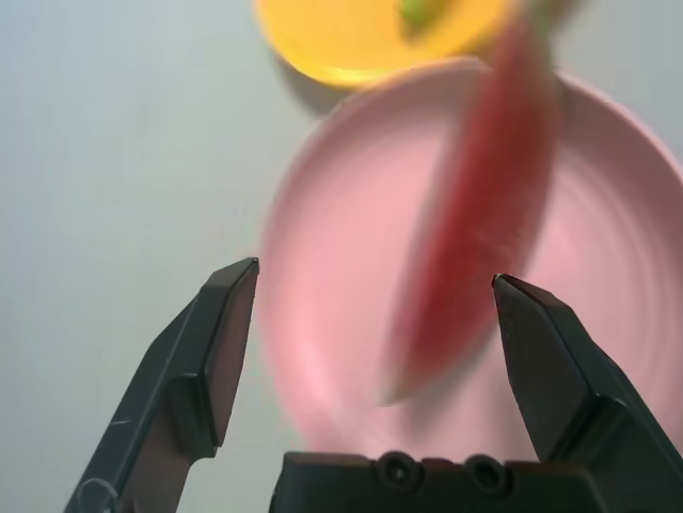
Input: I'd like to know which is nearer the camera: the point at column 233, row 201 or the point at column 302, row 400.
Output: the point at column 302, row 400
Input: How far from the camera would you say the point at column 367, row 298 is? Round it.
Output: 20 centimeters
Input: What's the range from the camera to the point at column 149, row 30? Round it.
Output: 35 centimeters
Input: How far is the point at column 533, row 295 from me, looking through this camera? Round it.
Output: 10 centimeters
